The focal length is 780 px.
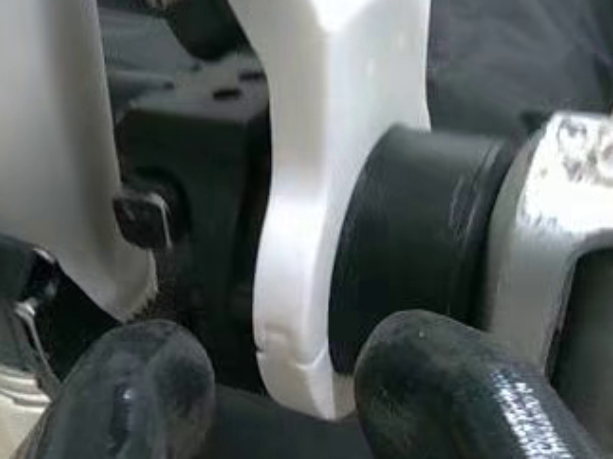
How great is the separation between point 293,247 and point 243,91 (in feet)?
0.09

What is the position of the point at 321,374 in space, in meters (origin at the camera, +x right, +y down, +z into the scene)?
(0.003, 0.025, 0.132)

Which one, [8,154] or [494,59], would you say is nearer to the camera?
[8,154]

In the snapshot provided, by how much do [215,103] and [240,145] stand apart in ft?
0.04

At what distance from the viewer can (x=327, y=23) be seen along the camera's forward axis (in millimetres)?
107

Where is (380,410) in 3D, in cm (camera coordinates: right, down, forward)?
(0.9, 2.2, 9.3)

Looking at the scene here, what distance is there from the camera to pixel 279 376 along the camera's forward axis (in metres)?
0.13

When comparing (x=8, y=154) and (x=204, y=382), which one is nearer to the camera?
(x=204, y=382)

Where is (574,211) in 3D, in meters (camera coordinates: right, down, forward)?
(0.036, -0.002, 0.109)

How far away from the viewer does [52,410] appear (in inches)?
2.77

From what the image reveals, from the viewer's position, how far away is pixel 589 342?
0.11 m

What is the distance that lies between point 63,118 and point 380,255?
0.07 m

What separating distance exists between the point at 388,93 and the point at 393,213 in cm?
2.0

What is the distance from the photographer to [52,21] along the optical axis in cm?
14.0

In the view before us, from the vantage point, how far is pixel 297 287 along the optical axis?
0.392ft

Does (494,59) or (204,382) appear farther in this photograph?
(494,59)

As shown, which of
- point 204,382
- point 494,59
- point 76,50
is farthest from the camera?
point 494,59

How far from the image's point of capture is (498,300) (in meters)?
0.12

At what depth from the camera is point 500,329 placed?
4.55 inches

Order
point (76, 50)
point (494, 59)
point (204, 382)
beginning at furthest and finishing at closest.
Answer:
point (494, 59) > point (76, 50) > point (204, 382)

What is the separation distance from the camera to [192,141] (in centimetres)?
12.7

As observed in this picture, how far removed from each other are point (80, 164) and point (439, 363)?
96 millimetres

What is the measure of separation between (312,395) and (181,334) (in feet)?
0.16
